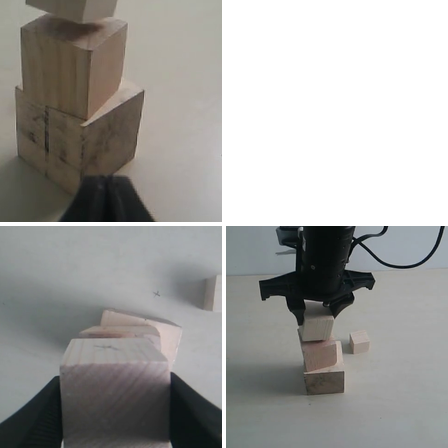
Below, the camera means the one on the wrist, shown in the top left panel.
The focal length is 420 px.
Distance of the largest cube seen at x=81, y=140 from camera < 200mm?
No

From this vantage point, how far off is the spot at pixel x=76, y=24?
31.2cm

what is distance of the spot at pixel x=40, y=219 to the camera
34.5cm

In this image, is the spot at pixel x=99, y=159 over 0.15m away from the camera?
Yes

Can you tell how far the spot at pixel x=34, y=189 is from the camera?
37.0cm

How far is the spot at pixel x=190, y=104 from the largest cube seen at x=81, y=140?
20.7cm

